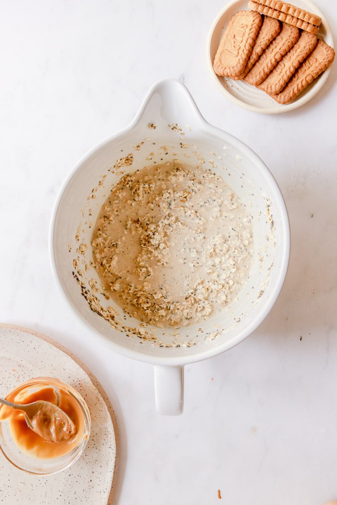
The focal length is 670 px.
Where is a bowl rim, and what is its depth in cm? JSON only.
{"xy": [285, 244], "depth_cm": 55.3}
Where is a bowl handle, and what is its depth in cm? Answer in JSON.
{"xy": [169, 389], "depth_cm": 55.6}
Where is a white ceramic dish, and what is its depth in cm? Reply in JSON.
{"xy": [239, 180], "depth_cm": 61.5}
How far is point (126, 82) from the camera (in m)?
0.667
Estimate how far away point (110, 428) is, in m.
0.663
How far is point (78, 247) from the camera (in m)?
0.607
